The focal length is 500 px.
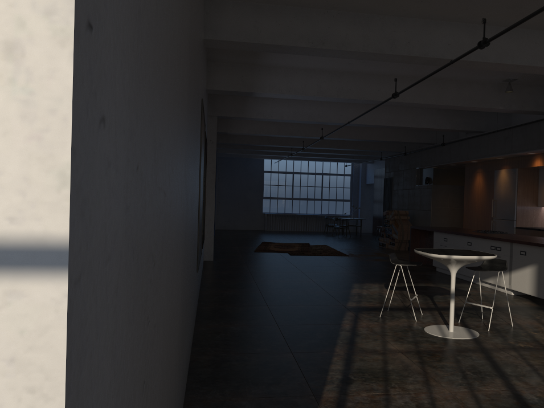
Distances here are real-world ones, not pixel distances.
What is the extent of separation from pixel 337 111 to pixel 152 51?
11439 millimetres

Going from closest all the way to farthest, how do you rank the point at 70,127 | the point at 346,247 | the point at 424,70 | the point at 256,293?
1. the point at 70,127
2. the point at 256,293
3. the point at 424,70
4. the point at 346,247

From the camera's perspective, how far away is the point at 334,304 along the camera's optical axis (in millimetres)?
7302

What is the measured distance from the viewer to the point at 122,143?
0.94 metres

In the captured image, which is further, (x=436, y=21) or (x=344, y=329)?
(x=436, y=21)

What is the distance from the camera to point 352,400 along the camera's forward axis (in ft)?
12.3

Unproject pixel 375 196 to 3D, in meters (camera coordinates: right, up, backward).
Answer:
(4.95, 0.37, -23.86)

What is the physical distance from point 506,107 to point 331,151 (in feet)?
34.4

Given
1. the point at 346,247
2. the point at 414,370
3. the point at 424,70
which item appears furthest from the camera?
the point at 346,247

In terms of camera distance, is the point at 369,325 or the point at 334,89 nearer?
the point at 369,325

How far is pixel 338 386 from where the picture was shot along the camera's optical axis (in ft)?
13.2

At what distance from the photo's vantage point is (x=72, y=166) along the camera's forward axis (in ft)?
1.99

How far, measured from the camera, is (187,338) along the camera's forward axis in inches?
160

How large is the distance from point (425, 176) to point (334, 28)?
10493mm

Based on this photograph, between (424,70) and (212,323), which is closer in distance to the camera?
(212,323)

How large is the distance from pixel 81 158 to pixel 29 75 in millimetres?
112

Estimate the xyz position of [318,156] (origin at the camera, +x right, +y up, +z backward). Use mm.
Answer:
(2055, 2089, -22119)

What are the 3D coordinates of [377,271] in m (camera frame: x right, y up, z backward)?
(2.34, -1.49, -11.00)

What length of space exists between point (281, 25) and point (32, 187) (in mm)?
6272

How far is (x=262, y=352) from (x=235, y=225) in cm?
2044

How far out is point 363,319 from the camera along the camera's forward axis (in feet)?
21.0

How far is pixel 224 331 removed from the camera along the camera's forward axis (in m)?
5.67

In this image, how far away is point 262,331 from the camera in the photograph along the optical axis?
18.8 ft
